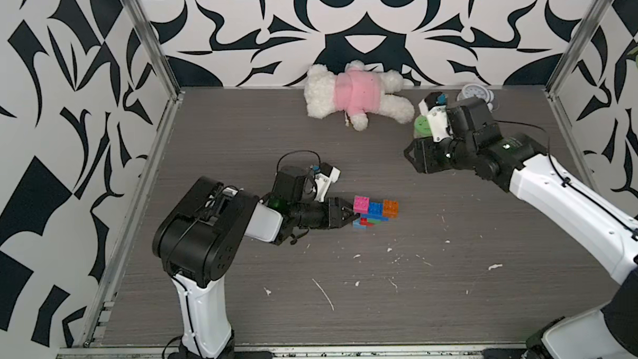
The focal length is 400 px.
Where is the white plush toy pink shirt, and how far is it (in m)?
(357, 91), 1.098 m
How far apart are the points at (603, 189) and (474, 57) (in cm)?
49.9
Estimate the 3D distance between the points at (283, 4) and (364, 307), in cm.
76.0
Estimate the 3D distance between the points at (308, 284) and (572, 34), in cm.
97.8
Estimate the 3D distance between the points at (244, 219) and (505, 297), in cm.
61.0
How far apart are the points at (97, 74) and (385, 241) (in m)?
0.759
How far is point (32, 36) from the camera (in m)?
0.722
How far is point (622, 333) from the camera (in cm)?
46.9
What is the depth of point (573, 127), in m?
1.199
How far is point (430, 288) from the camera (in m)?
0.863
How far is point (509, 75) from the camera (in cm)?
124.9
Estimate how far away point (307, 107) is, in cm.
112.0
